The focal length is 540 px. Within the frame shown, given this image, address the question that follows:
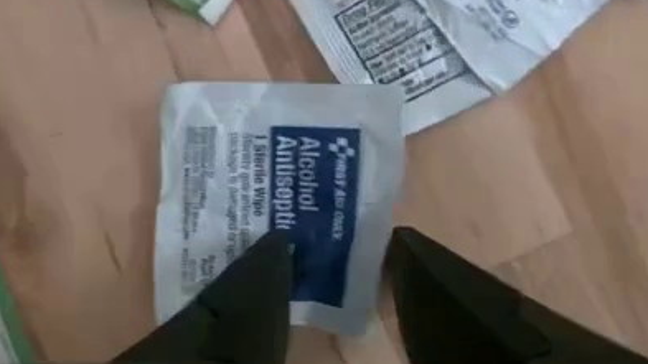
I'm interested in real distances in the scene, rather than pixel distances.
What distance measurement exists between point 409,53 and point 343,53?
0.045ft

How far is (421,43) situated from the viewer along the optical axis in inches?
4.33

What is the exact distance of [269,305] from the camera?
0.076 meters

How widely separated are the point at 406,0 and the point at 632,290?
0.251 feet

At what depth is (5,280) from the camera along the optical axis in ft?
0.364

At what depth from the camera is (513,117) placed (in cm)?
11.3

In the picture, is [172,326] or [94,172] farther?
[94,172]

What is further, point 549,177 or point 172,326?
point 549,177

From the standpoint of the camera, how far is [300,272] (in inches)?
4.37

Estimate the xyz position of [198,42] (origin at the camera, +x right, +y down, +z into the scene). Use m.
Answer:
(-0.027, -0.030, 0.111)

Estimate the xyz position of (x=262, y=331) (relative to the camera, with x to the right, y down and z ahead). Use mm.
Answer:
(-8, 19, 70)

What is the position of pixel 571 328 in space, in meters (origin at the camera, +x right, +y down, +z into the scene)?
(0.030, 0.018, 0.067)

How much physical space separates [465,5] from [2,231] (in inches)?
4.27

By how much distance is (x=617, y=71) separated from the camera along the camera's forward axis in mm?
114

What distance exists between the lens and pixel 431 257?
3.55 inches

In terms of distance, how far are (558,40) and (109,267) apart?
105 millimetres

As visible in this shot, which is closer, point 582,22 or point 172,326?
point 172,326

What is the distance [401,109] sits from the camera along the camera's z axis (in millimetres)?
111

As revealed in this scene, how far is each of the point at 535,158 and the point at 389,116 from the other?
32 millimetres

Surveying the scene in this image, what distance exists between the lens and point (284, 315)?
0.090m

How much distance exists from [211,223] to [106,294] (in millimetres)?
28
